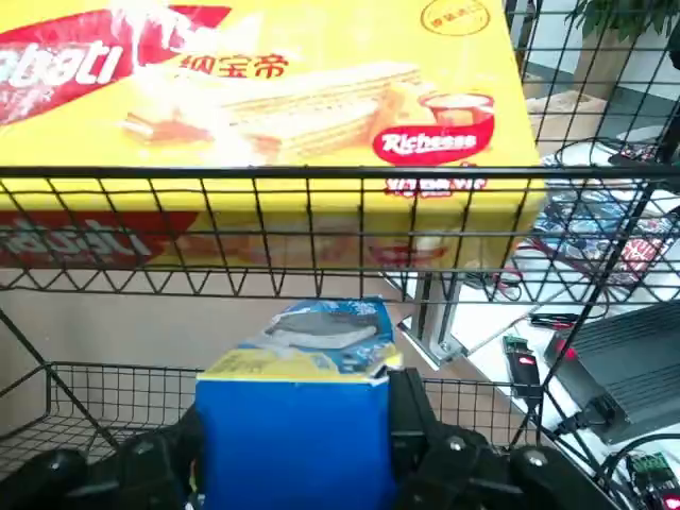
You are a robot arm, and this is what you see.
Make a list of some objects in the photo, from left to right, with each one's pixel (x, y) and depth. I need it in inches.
1. black wire basket: [88, 408]; 18.8 in
2. yellow wafer box: [236, 84]; 4.9 in
3. black wire basket: [514, 236]; 4.2 in

